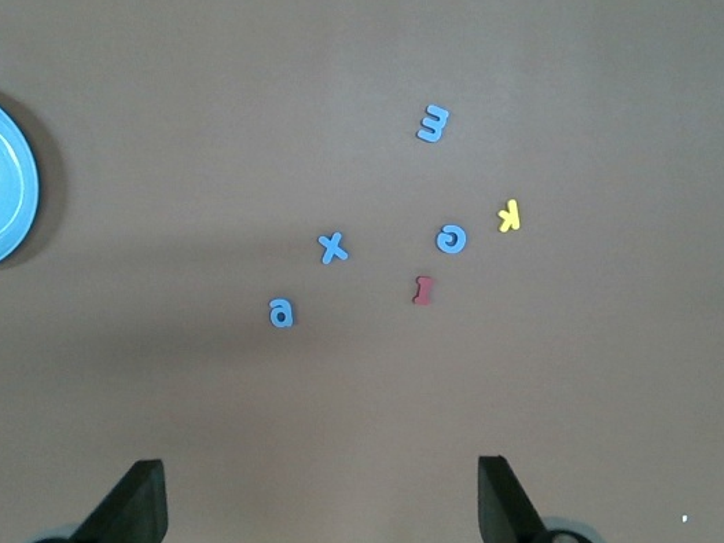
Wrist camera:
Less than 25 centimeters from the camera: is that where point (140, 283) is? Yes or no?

No

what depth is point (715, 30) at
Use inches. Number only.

22.3

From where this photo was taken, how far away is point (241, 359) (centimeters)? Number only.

61.2

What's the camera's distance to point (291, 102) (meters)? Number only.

0.563

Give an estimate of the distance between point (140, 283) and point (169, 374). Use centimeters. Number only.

11.0

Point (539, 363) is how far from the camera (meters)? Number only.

0.629

